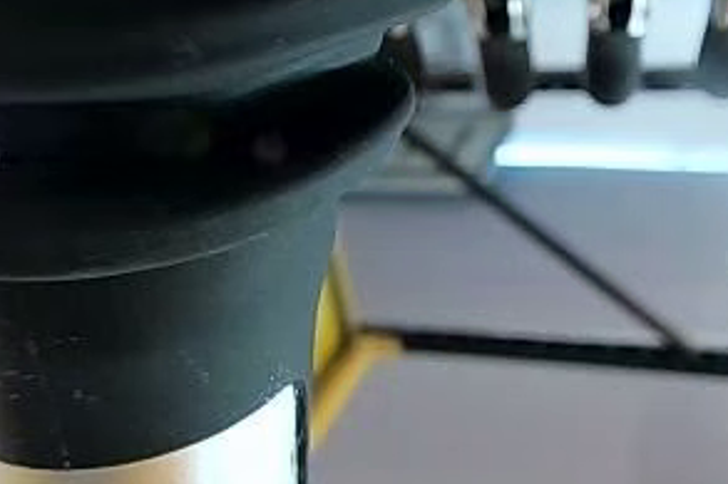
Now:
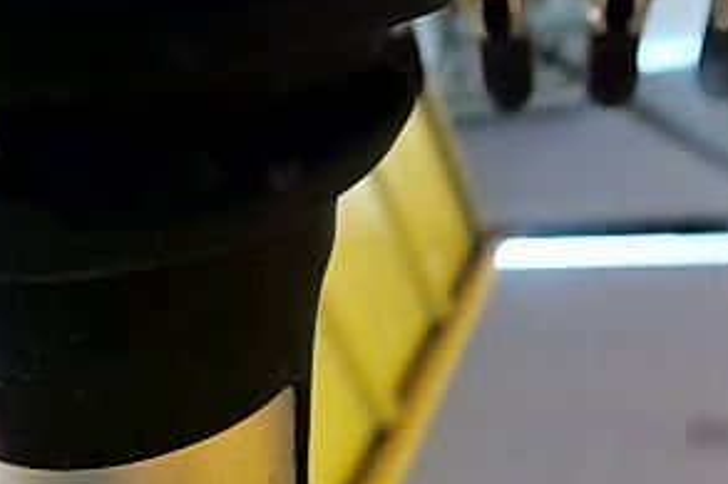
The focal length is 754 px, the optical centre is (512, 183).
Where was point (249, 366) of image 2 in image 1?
on the gripper
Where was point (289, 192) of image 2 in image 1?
on the gripper
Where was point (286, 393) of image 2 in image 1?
on the gripper
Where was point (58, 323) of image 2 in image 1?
on the gripper
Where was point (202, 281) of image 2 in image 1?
on the gripper
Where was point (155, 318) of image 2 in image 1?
on the gripper
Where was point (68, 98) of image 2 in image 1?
on the gripper
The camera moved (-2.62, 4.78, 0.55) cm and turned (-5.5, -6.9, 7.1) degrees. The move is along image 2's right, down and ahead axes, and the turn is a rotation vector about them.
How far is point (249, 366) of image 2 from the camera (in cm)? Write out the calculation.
Same point in image 1: it moves with the camera, so can't triangulate
Estimated depth ≈ 7.4 cm
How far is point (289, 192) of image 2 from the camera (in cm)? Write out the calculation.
Same point in image 1: it moves with the camera, so can't triangulate
Estimated depth ≈ 6.4 cm
